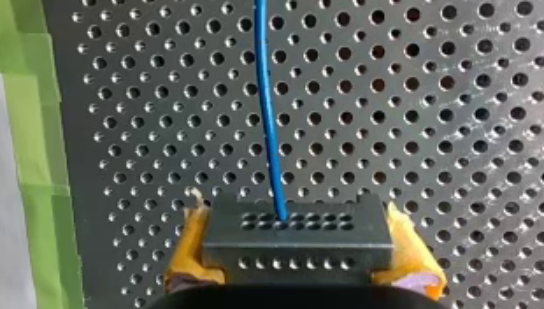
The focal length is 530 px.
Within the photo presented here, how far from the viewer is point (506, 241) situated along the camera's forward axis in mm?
337

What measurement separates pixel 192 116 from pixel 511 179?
20.8cm

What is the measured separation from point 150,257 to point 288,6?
0.206 metres

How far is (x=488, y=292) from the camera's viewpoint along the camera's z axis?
1.142 feet

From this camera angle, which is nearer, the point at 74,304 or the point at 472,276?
the point at 472,276

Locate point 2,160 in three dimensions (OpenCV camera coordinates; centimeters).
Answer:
(-19.6, 0.4, 39.4)

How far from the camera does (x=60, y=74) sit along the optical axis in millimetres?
361

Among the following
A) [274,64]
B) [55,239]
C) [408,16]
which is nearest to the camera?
[408,16]

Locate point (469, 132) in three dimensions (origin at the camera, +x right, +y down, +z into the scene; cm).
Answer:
(12.1, -1.3, 31.9)

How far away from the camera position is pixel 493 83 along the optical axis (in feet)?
1.009

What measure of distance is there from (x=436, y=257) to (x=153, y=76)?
0.221 m

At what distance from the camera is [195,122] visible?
357 millimetres

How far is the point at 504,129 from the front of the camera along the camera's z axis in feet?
1.035

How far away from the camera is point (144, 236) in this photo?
1.272 feet

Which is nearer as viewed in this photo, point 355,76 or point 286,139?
point 355,76

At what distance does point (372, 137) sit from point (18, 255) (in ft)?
0.946

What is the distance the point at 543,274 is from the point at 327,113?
6.86 inches

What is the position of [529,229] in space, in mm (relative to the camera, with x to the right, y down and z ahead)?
(162, 47, 330)

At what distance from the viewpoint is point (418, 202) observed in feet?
1.111

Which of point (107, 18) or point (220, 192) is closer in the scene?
point (107, 18)

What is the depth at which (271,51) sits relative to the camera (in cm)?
32.7

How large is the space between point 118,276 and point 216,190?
0.355 ft

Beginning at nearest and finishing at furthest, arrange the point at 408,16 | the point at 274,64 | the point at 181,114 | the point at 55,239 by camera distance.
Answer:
the point at 408,16, the point at 274,64, the point at 181,114, the point at 55,239
